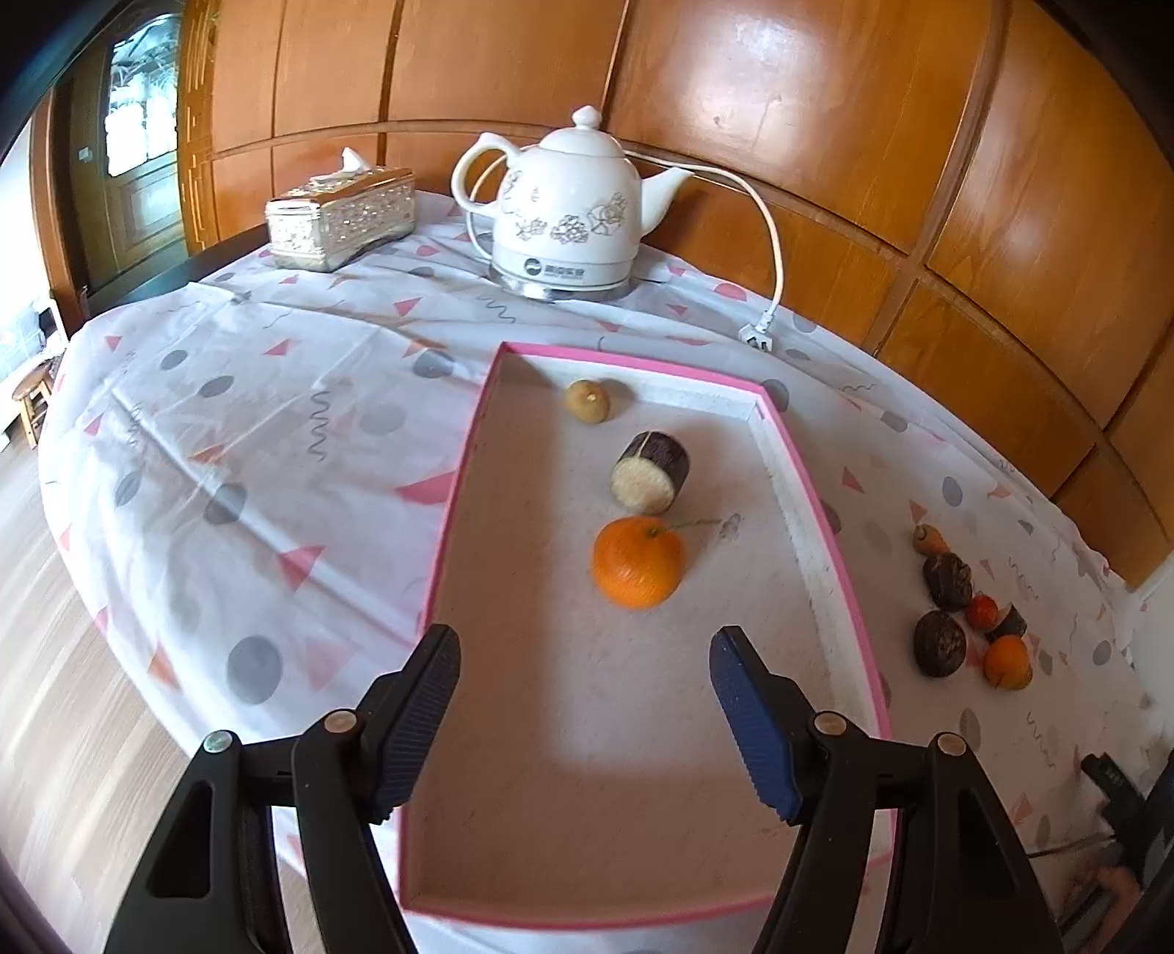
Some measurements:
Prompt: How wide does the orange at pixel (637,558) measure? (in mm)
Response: about 37 mm

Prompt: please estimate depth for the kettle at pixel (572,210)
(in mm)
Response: about 314 mm

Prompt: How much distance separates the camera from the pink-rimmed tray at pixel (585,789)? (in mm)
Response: about 137 mm

